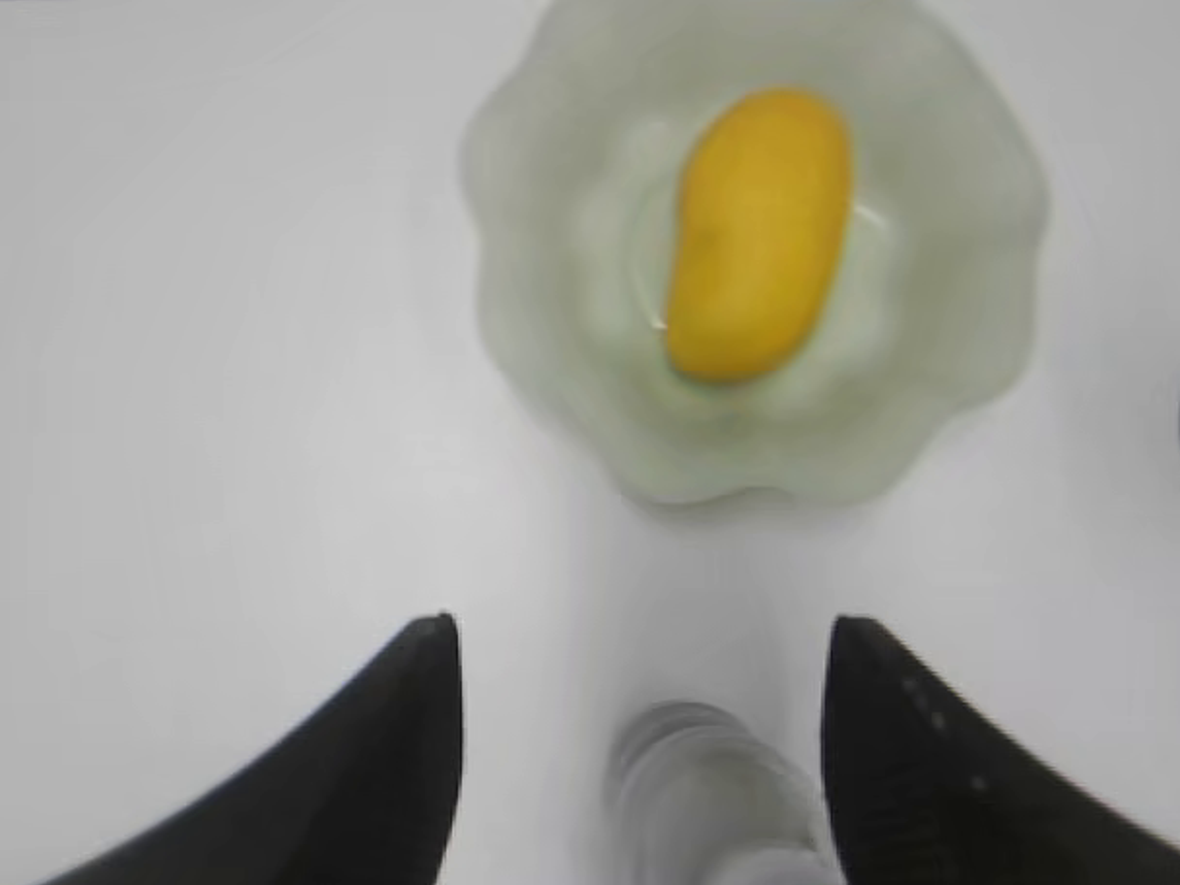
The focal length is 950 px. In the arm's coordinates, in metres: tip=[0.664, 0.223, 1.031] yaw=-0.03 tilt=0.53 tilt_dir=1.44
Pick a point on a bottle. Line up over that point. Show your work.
Bottle: pixel (719, 821)
Going straight down, the gripper lands at: (593, 626)
Error right in the picture ≈ 0.026 m
Error up in the picture ≈ -0.038 m
Picture right, in the arm's axes = (cos(yaw), sin(yaw)) = (cos(-0.03), sin(-0.03)) = (1.000, -0.030)
Picture up, in the arm's axes = (-sin(yaw), cos(yaw)) = (0.030, 1.000)
Move = error right * picture right + error up * picture up = 0.026 * (1.000, -0.030) + (-0.038) * (0.030, 1.000) = (0.025, -0.039) m
Target = tip + move = (0.664, 0.223) + (0.025, -0.039) = (0.689, 0.184) m
Distance to move = sqrt(0.025^2 + (-0.039)^2) = 0.046 m
Lined up to begin with (within 0.02 m)? 0.046 >= 0.02, so no
